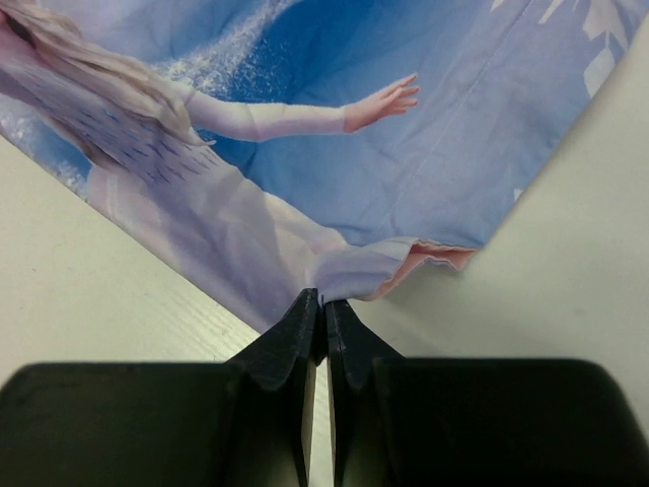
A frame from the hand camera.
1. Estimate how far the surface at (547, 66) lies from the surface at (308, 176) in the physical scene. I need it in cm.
Somewhere around 14.0 centimetres.
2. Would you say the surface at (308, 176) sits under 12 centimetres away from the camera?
no
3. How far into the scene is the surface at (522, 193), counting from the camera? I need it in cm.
I'd estimate 20.4 centimetres.
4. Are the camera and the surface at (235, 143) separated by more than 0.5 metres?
no
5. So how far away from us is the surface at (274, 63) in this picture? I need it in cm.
About 24.1 centimetres from the camera.
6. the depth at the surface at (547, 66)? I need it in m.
Looks like 0.209 metres.
